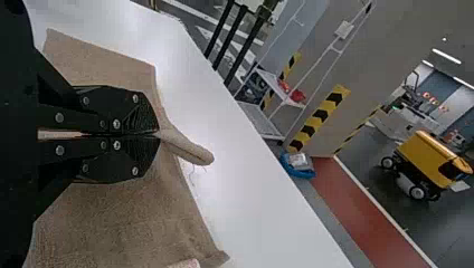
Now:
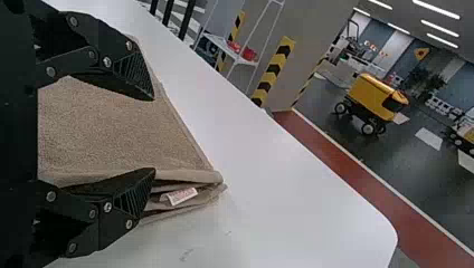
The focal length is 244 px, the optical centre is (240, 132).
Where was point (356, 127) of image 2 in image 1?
[402, 187]
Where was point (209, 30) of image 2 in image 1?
[263, 66]
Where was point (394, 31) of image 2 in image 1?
[460, 86]
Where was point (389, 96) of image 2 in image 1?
[449, 161]
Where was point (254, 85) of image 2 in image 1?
[298, 126]
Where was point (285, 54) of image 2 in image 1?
[336, 101]
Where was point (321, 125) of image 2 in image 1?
[362, 178]
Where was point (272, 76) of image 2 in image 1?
[317, 121]
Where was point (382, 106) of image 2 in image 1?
[439, 171]
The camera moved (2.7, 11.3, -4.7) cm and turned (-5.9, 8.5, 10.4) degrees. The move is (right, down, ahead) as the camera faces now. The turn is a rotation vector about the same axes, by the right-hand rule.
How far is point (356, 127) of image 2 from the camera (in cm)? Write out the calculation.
Same point in image 1: (402, 187)
Lens distortion: small
Corrected for the turn = (402, 187) rotated by (5.9, -8.5, -10.4) degrees = (357, 134)
Parallax in y = 134 - 127 = 7 px, too small to triangulate
Estimated depth: about 381.3 cm
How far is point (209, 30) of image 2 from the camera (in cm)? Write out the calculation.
Same point in image 1: (263, 66)
Lens distortion: small
Corrected for the turn = (263, 66) rotated by (5.9, -8.5, -10.4) degrees = (212, 38)
Parallax in y = 38 - 30 = 8 px, too small to triangulate
Estimated depth: about 279.2 cm
